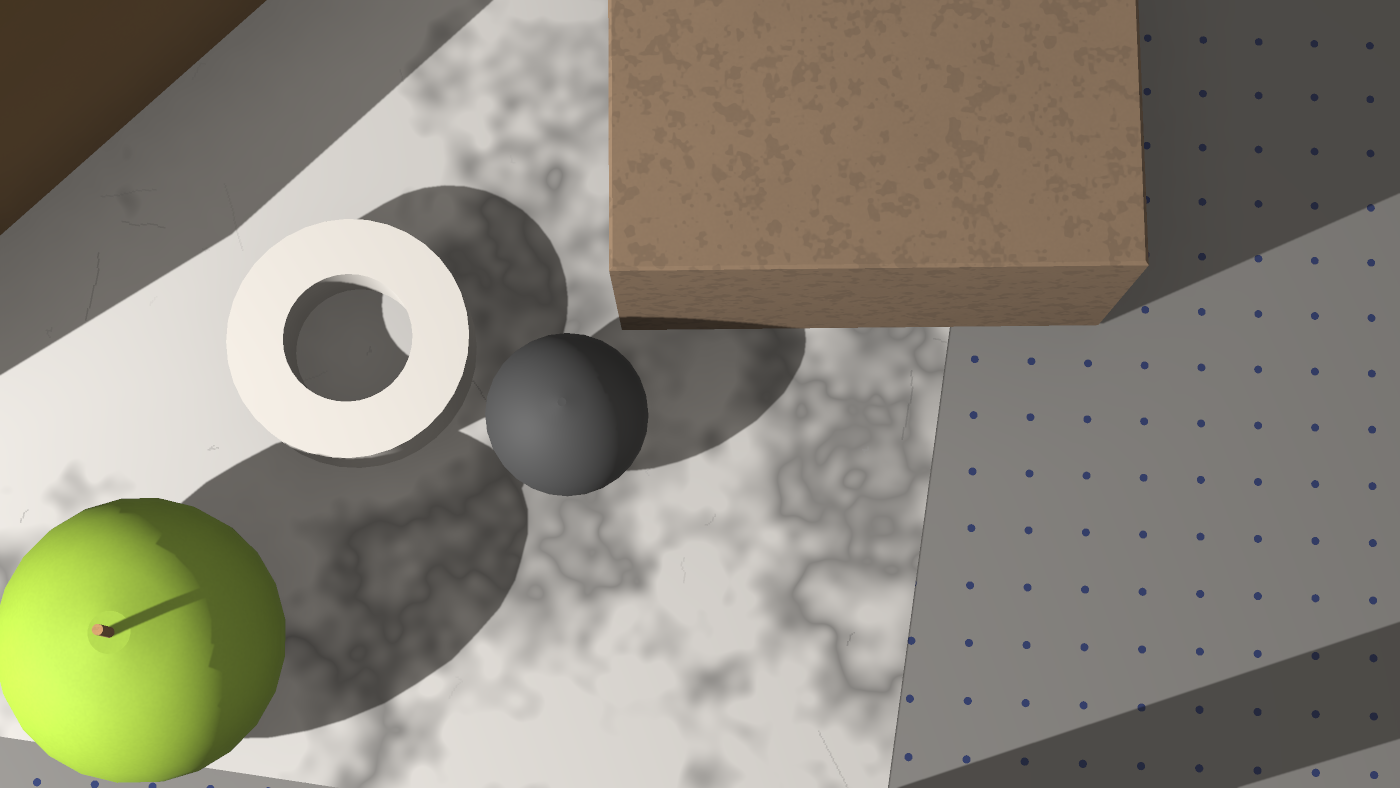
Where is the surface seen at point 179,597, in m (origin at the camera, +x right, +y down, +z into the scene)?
(-0.118, 0.046, 0.541)

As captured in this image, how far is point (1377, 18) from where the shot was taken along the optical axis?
0.621 metres

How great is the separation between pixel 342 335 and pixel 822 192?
142mm

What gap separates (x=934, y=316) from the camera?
595mm

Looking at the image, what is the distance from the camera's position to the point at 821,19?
545mm

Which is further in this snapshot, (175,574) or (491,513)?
(491,513)

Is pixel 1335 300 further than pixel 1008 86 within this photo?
Yes

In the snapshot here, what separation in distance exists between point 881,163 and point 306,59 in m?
0.168

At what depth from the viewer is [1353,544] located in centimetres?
60.0

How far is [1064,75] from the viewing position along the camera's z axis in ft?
1.781

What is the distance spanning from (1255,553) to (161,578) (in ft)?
0.877

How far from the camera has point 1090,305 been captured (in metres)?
0.582

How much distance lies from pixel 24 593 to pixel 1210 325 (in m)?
0.297

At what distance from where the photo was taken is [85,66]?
0.574 m

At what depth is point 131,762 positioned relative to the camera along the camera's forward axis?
54.7 centimetres

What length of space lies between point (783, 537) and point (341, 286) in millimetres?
128

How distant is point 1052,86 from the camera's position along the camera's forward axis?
1.780ft

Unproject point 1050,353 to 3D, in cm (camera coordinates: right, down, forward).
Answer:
(8.9, -1.0, 60.8)

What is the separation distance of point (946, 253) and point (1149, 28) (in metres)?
0.122

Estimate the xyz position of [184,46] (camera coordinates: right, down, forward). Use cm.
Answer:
(-13.1, -8.8, 60.8)
